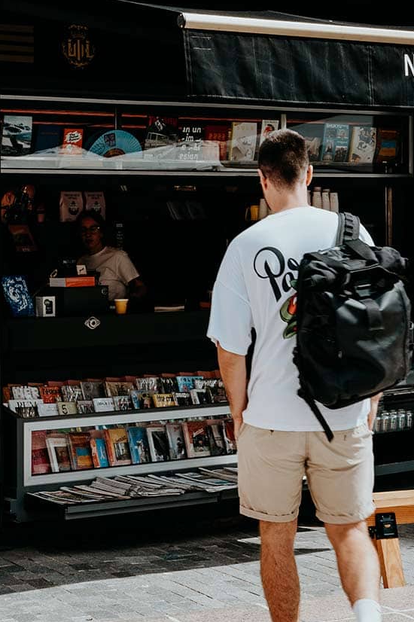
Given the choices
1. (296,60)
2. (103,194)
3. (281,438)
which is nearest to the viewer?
(281,438)

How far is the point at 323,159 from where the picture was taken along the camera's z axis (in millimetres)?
9564

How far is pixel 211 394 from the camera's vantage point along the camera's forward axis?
29.9 ft

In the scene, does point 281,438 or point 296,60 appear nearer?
point 281,438

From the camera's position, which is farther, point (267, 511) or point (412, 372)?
point (412, 372)

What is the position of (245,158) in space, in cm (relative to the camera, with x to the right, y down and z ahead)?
(25, -96, 932)

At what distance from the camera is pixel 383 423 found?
940 cm

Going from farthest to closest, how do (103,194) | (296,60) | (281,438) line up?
(103,194) → (296,60) → (281,438)

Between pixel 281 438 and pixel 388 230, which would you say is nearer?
pixel 281 438

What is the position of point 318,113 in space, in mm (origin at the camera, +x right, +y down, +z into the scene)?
(718, -1280, 9520)

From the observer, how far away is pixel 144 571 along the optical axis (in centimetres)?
785

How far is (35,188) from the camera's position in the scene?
29.9 feet

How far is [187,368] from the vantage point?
9.16 meters

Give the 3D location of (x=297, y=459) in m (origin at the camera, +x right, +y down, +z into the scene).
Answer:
(0.31, 0.50, 4.99)

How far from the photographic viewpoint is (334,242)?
5.00 metres

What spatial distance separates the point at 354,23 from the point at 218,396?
7.91 feet

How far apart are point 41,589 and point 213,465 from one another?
6.14 ft

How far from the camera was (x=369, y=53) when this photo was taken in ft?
25.5

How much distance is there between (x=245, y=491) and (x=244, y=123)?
4606 millimetres

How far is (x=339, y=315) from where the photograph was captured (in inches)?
189

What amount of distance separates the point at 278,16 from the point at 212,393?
2435 millimetres

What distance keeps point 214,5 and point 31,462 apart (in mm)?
2857

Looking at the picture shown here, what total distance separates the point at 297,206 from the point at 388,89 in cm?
292
